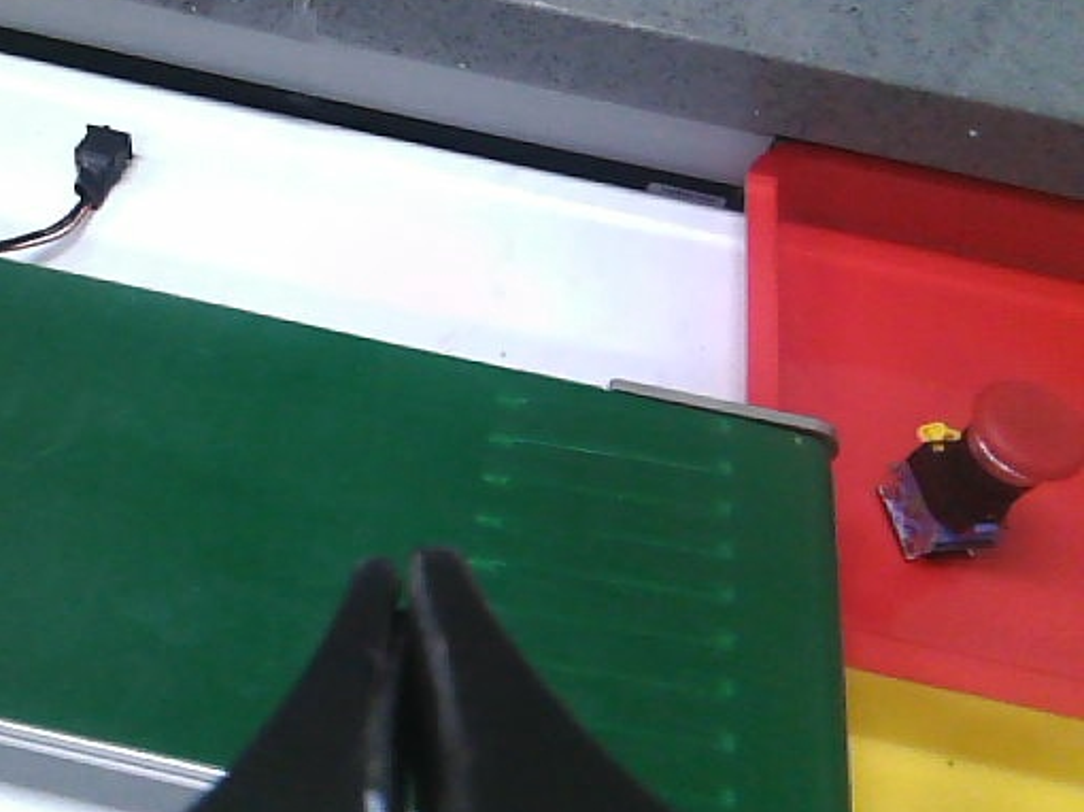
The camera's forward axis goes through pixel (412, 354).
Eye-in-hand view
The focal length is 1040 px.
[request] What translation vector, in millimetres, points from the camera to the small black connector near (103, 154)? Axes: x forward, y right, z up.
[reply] 480, -141, 92
